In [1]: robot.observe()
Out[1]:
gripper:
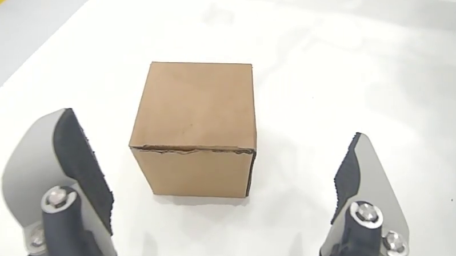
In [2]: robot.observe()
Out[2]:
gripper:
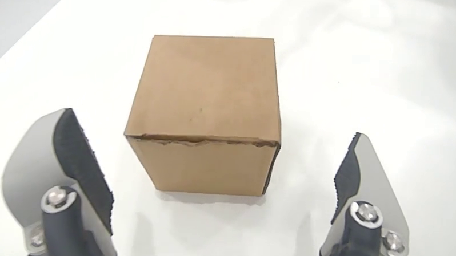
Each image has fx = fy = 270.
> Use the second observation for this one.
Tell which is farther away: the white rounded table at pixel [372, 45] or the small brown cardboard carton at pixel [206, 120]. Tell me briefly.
The white rounded table is further away.
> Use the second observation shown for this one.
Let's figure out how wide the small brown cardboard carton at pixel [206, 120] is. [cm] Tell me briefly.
Just about 8.1 cm.
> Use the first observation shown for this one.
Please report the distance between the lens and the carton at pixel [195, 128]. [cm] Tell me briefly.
Roughly 18.1 cm.
